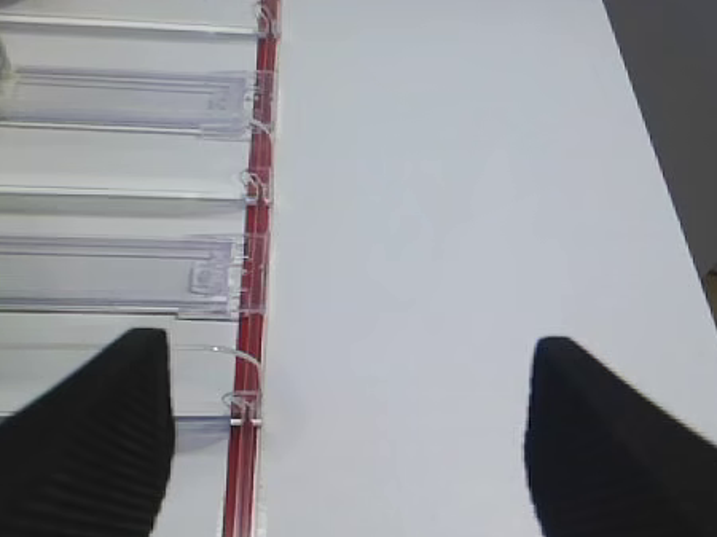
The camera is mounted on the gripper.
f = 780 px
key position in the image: No key in this image.
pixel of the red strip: (255, 332)
